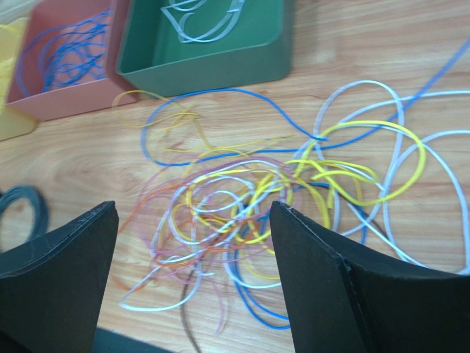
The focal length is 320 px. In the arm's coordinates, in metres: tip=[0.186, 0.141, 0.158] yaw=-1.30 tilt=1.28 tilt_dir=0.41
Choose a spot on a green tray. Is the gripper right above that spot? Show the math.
Green tray: at (170, 67)
Spot straight below the gripper: (271, 250)
Gap right in the image ≈ -0.072 m
Gap up in the image ≈ 0.181 m
Image right, in the arm's axes = (cos(yaw), sin(yaw)) = (cos(-1.30), sin(-1.30)) = (0.267, -0.964)
Image up, in the arm's axes = (-sin(yaw), cos(yaw)) = (0.964, 0.267)
Move = gap right × image right + gap up × image up = -0.072 × (0.267, -0.964) + 0.181 × (0.964, 0.267) = (0.155, 0.118) m
Target = tip + move = (0.186, 0.141) + (0.155, 0.118) = (0.341, 0.259) m
Distance to move = √(0.155² + 0.118²) = 0.195 m
Lined up (within 0.02 m)? 0.195 ≥ 0.02, so no
